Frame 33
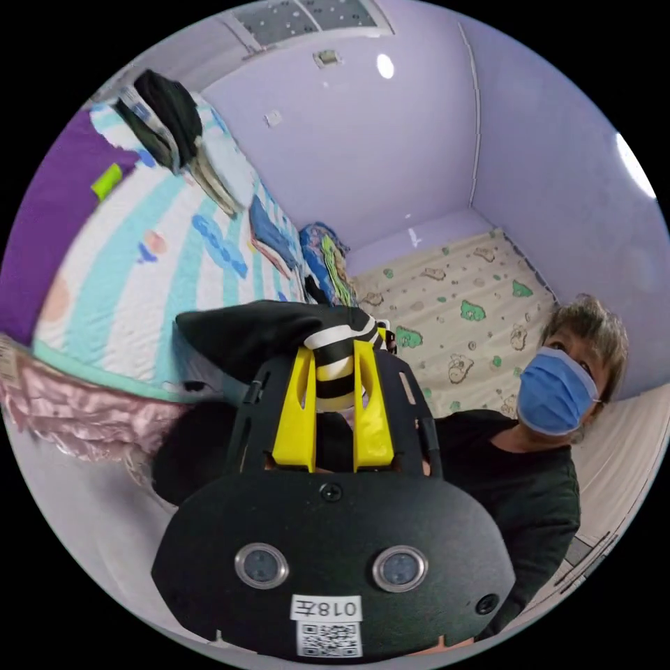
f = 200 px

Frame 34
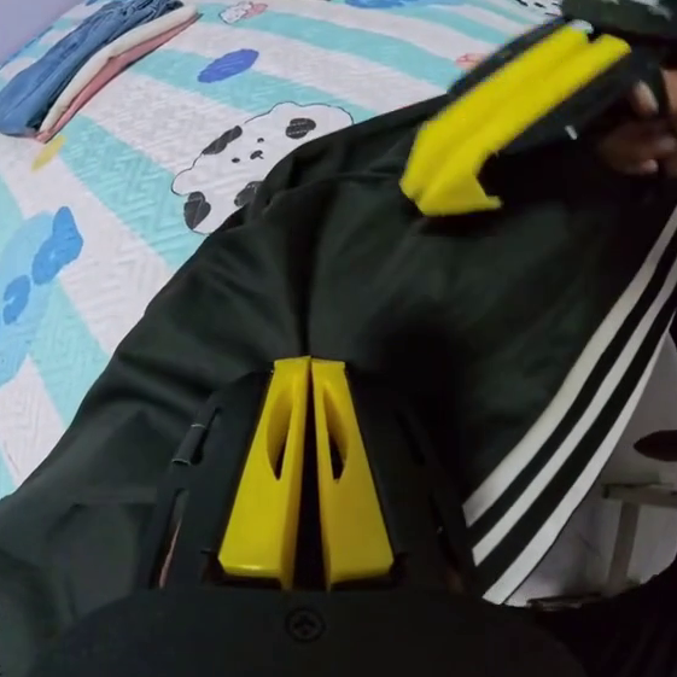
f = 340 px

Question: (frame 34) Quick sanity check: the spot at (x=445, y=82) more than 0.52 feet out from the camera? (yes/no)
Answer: yes

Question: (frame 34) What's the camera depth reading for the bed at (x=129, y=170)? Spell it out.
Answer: one foot

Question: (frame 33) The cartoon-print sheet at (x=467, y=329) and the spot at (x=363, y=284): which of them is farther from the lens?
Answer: the spot at (x=363, y=284)

